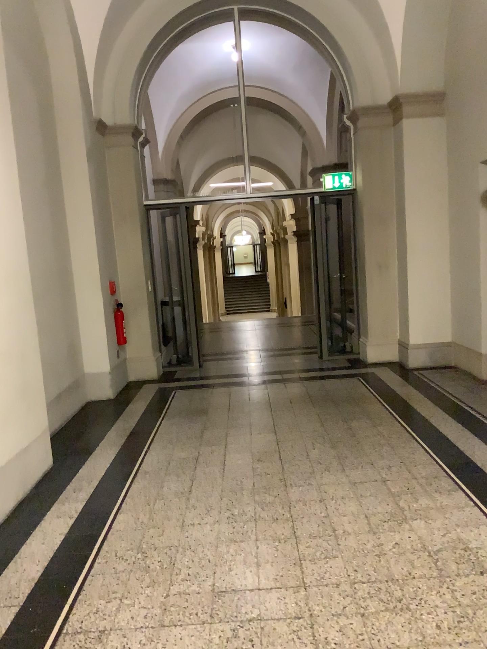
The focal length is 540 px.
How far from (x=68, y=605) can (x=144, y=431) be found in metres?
2.29

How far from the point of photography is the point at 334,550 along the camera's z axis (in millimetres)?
2615

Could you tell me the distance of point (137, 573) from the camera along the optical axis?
2.53m

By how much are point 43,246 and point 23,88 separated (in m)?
1.40

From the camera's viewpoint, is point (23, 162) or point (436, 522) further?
point (23, 162)

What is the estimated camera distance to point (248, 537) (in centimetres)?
279

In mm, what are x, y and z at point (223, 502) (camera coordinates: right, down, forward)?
(-114, 1093, 3197)

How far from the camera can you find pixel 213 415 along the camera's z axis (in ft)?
16.0

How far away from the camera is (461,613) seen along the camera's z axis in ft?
6.92

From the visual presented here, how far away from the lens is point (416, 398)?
4938 mm

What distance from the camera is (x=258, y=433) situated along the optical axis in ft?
14.3

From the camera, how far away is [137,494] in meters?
3.37

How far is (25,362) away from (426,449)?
110 inches

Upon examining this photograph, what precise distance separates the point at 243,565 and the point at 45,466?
6.36 ft

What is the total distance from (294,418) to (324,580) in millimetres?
2307

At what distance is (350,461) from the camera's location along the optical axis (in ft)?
12.0

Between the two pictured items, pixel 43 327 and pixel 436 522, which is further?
pixel 43 327

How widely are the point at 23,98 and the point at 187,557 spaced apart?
3.36m

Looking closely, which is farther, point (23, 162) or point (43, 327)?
point (43, 327)

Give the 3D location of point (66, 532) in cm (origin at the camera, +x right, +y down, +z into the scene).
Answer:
(-97, 118, 296)

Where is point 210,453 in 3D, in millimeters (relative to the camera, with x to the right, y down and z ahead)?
(-234, 1004, 3971)

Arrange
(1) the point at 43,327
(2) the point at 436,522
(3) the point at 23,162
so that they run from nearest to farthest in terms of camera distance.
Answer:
(2) the point at 436,522 < (3) the point at 23,162 < (1) the point at 43,327

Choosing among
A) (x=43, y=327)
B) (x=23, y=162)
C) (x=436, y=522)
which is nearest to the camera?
(x=436, y=522)
